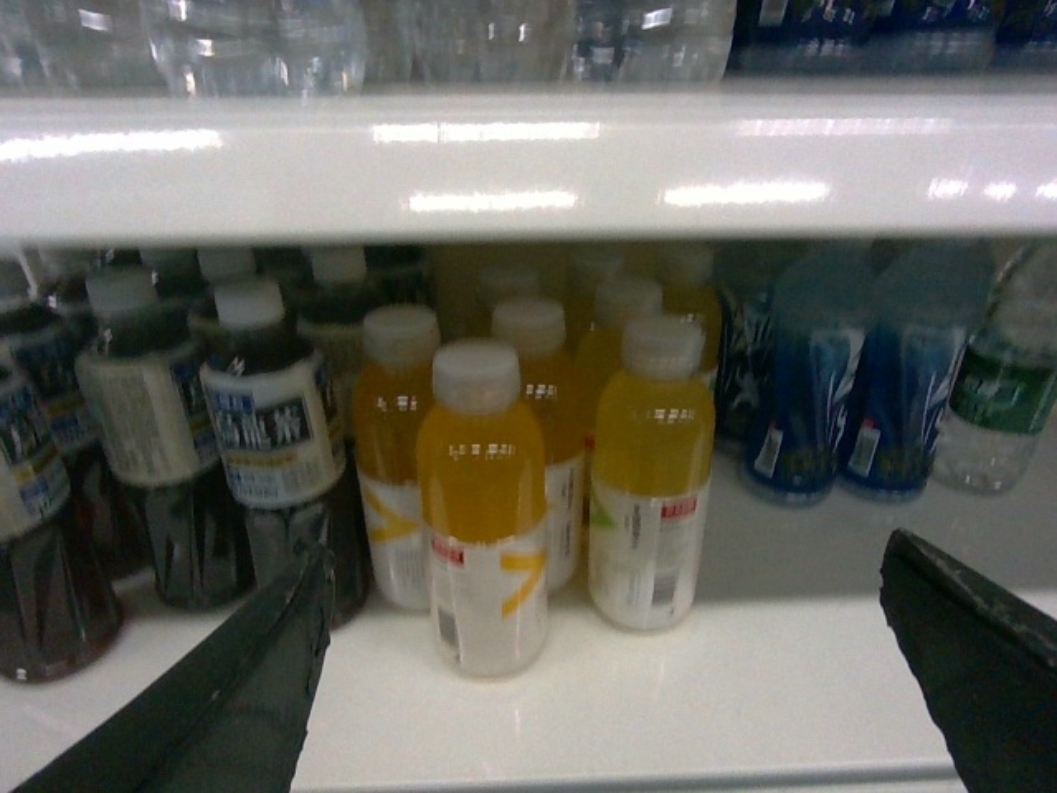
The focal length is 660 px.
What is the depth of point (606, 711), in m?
0.35
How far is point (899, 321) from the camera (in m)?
0.45
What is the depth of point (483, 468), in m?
0.30
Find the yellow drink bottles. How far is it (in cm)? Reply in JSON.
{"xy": [481, 496], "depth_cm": 30.5}
